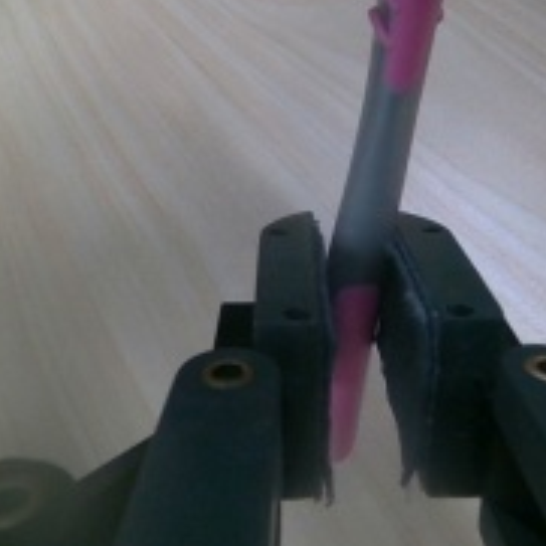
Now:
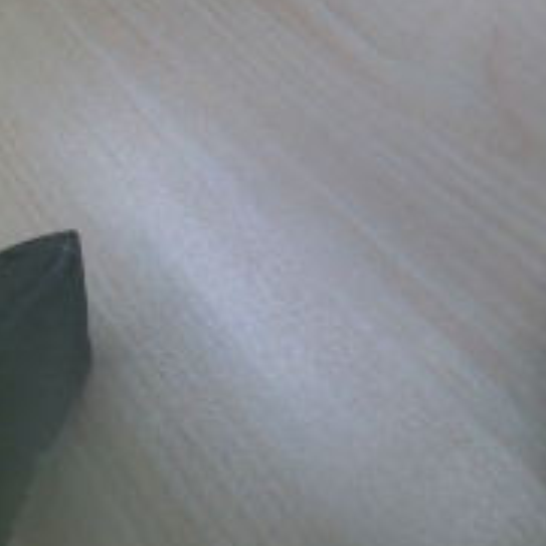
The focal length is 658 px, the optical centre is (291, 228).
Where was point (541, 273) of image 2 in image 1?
out of view
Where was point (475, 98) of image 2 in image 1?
out of view
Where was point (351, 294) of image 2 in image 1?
out of view
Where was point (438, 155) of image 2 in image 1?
out of view
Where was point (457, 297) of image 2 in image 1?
out of view
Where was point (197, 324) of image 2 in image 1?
out of view
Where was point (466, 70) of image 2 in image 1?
out of view
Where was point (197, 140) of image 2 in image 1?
out of view
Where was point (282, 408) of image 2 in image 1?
out of view
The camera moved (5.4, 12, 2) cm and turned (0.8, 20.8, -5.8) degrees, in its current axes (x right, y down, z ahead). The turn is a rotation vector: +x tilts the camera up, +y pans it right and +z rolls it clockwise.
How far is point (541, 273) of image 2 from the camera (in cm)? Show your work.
Match in image 1: out of view, so can't triangulate
Depth ≈ 10.9 cm
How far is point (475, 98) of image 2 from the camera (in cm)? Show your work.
Match in image 1: out of view, so can't triangulate
Depth ≈ 12.7 cm
